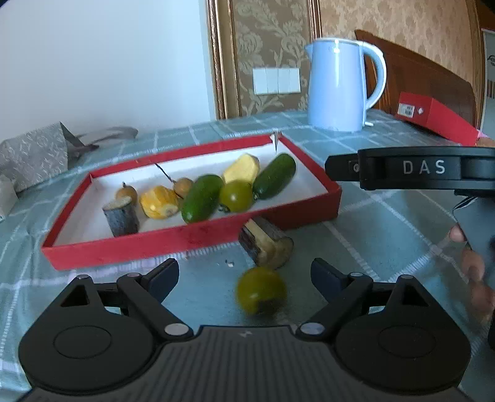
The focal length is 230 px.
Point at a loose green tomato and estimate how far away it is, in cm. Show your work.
Position in the image: (261, 291)
Opposite edges: (234, 292), (286, 289)
Size in the image = √((286 − 234)² + (292 − 289)²) = 52 px
True size ≈ 3.4 cm
Depth = focal length × true size ÷ size in the image = 230 × 3.4 ÷ 52 = 15.0 cm
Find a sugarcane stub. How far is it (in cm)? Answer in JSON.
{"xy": [121, 216], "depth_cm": 21.2}
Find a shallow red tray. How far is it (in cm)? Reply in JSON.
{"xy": [192, 238], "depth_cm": 19.6}
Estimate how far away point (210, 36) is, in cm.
54.1
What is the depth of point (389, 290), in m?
0.080
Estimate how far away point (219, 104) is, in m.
0.665
